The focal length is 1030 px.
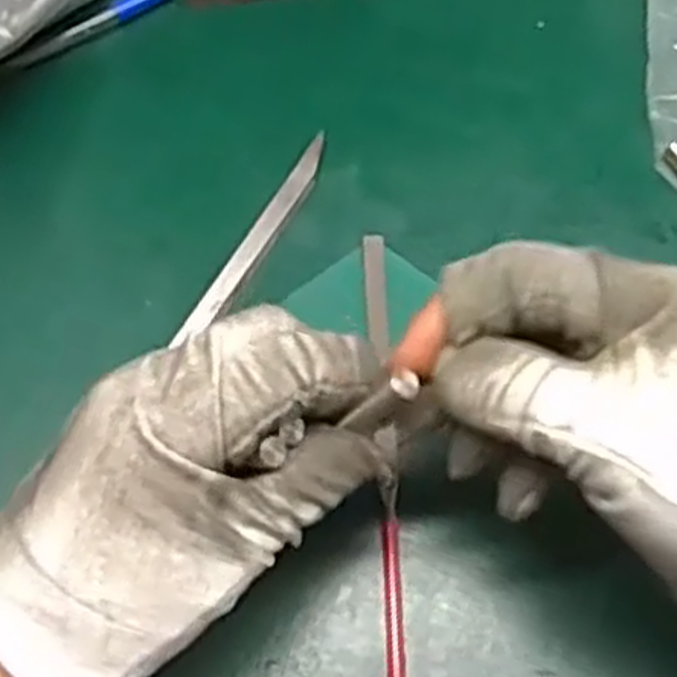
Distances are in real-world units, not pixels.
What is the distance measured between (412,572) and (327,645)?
3.3 centimetres

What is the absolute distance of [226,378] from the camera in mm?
257

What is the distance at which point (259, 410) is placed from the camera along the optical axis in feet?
0.84

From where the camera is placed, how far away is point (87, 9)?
16.50 inches

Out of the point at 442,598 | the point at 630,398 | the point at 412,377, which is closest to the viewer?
the point at 630,398

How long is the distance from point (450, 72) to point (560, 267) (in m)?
0.18

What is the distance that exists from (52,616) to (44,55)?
0.25 metres

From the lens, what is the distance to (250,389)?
25.5cm

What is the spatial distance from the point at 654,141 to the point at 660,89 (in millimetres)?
24

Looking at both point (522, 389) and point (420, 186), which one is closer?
point (522, 389)

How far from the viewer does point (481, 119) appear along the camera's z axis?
0.40 meters

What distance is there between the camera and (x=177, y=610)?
26.2 cm

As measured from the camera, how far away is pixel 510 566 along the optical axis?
32.8 centimetres

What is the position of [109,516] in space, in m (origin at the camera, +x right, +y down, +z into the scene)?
(-0.053, 0.041, 0.252)

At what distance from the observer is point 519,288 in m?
0.25

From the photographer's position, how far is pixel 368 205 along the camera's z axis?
0.38 m

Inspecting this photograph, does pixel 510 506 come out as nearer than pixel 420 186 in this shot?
Yes

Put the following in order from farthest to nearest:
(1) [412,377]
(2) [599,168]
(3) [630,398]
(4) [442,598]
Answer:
(2) [599,168] > (4) [442,598] > (1) [412,377] > (3) [630,398]

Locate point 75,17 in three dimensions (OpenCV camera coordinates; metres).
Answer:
(-0.108, -0.132, 0.418)

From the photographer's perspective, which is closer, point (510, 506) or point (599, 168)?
point (510, 506)

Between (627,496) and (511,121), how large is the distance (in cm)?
20.4

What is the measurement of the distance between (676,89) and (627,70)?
2.1cm

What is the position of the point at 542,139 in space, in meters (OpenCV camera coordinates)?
(0.079, -0.077, 0.388)
